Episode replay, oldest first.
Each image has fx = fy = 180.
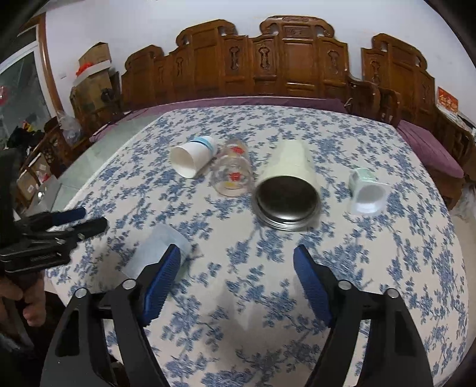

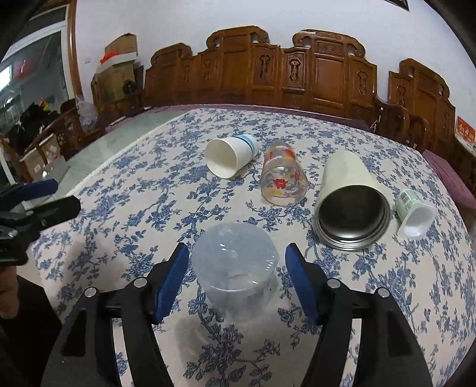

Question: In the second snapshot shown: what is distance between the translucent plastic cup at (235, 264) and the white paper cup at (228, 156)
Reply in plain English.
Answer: The real-world distance between the translucent plastic cup at (235, 264) and the white paper cup at (228, 156) is approximately 21.5 cm.

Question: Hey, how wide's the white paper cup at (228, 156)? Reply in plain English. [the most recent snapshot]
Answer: Measured across, the white paper cup at (228, 156) comes to 6.3 cm.

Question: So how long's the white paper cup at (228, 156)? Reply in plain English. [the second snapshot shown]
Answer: The estimated length of the white paper cup at (228, 156) is 9.7 cm.

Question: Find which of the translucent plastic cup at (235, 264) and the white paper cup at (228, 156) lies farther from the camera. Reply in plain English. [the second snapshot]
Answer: From the camera's viewpoint, the farther of the translucent plastic cup at (235, 264) and the white paper cup at (228, 156) is the white paper cup.

